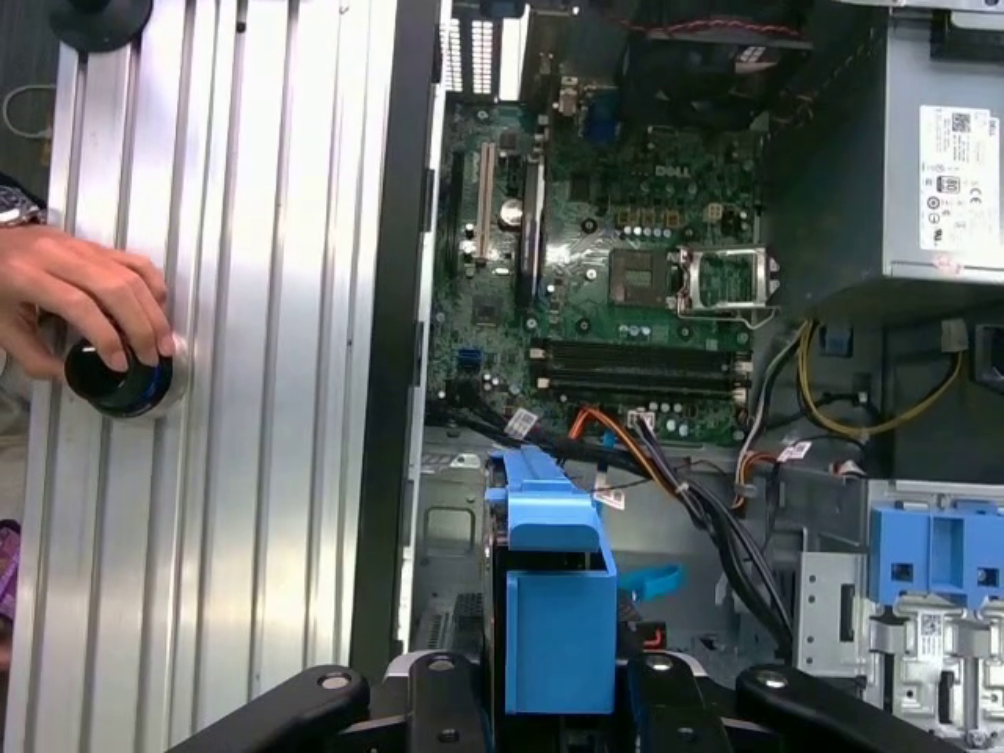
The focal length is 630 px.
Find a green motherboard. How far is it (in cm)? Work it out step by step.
Pixel: (562, 228)
Edges: (584, 402), (605, 139)
Apparent size = sqrt((605 - 584)**2 + (402 - 139)**2) = 264 px
True size ~ 19.9 cm
Depth = focal length * true size / apparent size = 630 * 19.9 / 264 = 47.5 cm
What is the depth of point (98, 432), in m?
0.461
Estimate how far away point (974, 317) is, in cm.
37.0
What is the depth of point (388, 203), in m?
0.299
